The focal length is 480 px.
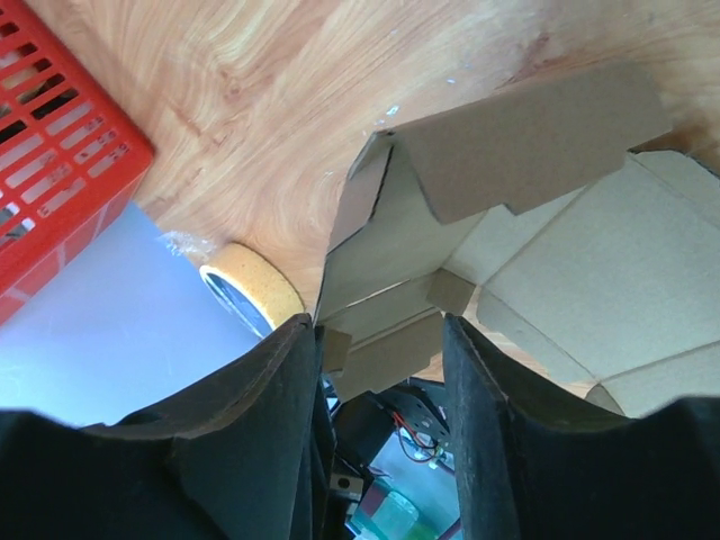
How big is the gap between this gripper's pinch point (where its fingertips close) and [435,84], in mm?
106

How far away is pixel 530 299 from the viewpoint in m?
0.248

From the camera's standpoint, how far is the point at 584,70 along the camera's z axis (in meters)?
0.125

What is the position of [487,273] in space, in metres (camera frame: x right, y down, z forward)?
(0.069, 0.002, 0.256)

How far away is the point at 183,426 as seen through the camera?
66 millimetres

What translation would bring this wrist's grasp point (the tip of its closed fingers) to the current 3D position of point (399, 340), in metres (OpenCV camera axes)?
(0.023, 0.022, 0.118)

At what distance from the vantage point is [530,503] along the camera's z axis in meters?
0.061

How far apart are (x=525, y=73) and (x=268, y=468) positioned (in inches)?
5.82

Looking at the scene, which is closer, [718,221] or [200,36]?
[718,221]

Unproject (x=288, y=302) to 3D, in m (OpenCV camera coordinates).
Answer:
(-0.068, 0.031, 0.469)

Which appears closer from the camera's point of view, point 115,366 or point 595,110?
point 595,110

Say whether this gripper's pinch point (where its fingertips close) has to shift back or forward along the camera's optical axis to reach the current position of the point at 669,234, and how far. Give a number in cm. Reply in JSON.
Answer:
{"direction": "forward", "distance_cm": 2.1}

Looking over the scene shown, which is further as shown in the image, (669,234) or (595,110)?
(669,234)

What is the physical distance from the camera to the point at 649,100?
12.7cm

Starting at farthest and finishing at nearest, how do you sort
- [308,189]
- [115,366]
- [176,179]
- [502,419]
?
1. [115,366]
2. [176,179]
3. [308,189]
4. [502,419]

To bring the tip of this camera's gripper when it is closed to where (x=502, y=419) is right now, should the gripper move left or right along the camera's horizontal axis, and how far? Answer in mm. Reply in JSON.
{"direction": "right", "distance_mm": 22}

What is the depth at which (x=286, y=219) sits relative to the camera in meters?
0.373

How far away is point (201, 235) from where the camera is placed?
21.49 inches

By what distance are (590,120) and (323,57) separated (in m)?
0.142

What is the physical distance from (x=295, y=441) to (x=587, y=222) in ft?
0.469

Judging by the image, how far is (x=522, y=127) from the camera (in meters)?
0.112

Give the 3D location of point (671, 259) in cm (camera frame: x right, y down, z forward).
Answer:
(11.8, -0.4, 17.7)

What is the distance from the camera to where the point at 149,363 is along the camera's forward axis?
2.257 feet

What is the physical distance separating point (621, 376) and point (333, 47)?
215 mm

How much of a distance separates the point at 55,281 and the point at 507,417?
2.293 feet

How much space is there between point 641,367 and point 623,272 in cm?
6.3

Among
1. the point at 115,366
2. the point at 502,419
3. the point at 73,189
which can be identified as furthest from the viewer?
the point at 115,366
